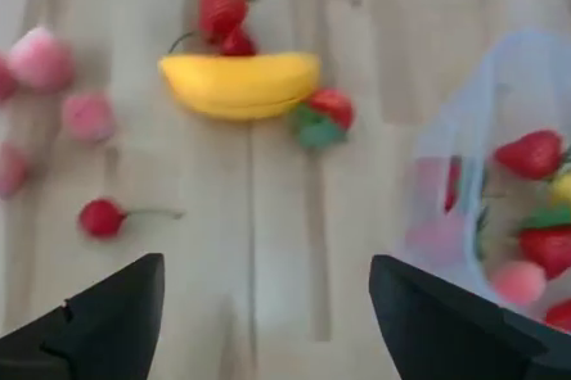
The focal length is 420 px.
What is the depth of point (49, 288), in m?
0.22
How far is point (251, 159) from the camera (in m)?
0.26
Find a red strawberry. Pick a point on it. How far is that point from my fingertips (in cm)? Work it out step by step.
Where the fingertips would meet: pixel (269, 272), depth ≈ 11.0 cm
Red strawberry: pixel (554, 245), depth ≈ 23.3 cm
Forward = object depth − fingertip depth = 23.3 − 11.0 = 12.3 cm
Right of the fingertips ≈ 17.3 cm
Down from the fingertips ≈ 0.7 cm
Straight-line distance = √(forward² + right² + down²) = √(12.3² + 17.3² + 0.7²) = 21.2 cm
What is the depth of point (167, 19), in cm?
27.4
